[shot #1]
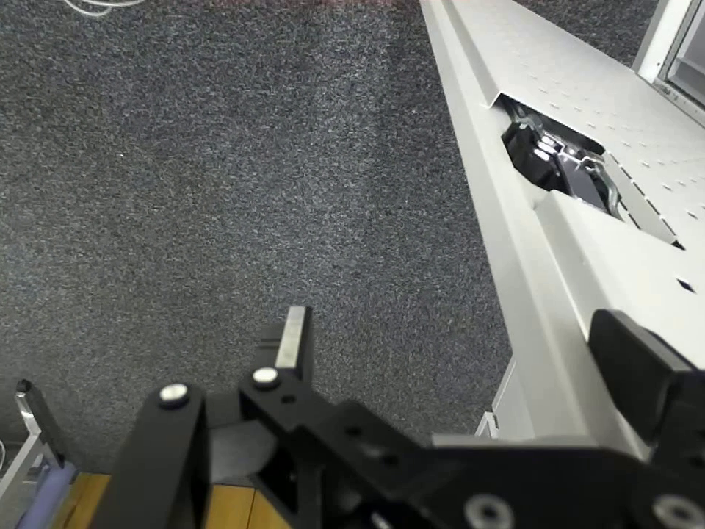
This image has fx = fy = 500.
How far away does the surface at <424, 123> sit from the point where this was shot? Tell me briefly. Close to 1.36 metres.
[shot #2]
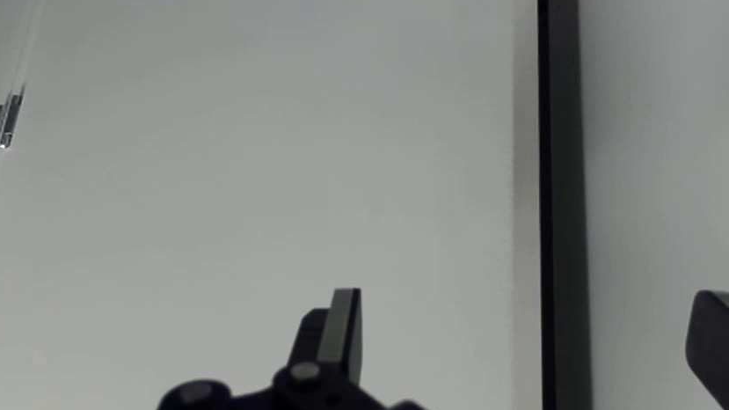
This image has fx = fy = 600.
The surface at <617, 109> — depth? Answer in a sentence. The depth is 0.23 metres.
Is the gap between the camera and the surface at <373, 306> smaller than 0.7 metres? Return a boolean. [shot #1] False
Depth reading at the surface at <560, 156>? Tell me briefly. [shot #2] Somewhere near 0.24 metres.
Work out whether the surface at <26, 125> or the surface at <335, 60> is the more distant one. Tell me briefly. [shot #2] Looks like the surface at <26, 125>.
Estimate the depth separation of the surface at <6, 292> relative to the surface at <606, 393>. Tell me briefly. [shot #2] Estimated 0.36 metres.
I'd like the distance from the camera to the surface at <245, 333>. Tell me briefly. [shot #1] Maybe 1.91 metres.
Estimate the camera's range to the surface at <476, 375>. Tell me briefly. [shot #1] Around 1.98 metres.
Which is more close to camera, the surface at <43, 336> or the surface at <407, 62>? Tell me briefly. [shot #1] Looks like the surface at <407, 62>.
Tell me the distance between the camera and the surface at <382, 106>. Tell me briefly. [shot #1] About 1.34 metres.
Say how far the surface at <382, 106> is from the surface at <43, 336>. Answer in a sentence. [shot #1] I'd say 1.63 metres.
